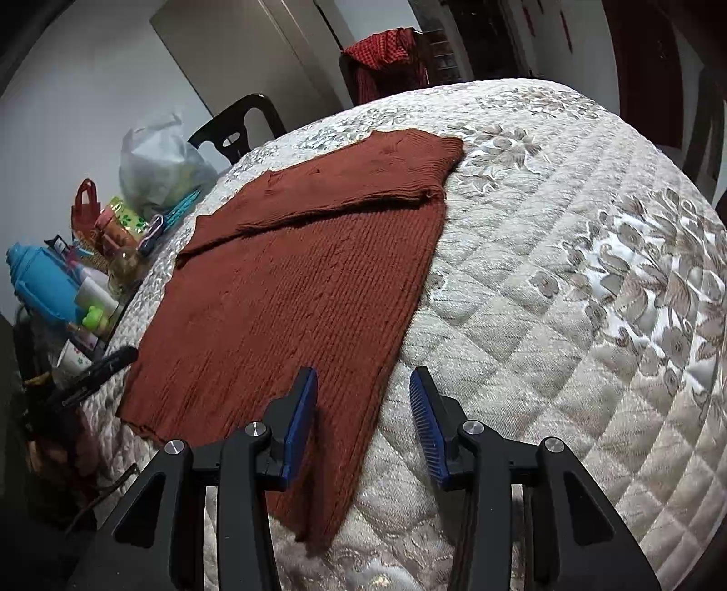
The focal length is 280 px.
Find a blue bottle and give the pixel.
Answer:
(41, 282)

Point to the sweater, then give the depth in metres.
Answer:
[296, 291], 0.189 metres

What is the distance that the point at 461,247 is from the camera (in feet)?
0.541

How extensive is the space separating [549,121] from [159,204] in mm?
1048

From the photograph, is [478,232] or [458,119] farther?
[458,119]

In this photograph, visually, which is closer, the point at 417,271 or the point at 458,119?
the point at 417,271

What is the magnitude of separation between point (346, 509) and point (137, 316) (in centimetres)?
42.8

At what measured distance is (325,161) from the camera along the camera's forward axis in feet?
1.076

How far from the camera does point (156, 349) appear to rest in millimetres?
231

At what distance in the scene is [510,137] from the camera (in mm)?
227

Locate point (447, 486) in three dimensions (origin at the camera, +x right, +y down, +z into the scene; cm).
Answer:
(2.4, 5.0, 6.3)

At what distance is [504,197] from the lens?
0.580ft

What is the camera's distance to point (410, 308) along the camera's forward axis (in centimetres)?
15.0

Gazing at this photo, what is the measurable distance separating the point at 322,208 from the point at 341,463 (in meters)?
0.197

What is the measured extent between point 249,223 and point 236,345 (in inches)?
6.20

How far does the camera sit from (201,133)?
74.4cm

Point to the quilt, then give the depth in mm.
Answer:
(568, 273), 123 mm

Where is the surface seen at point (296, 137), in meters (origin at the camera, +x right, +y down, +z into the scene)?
(-0.151, -0.390, 0.553)

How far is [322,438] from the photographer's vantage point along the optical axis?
4.74 inches
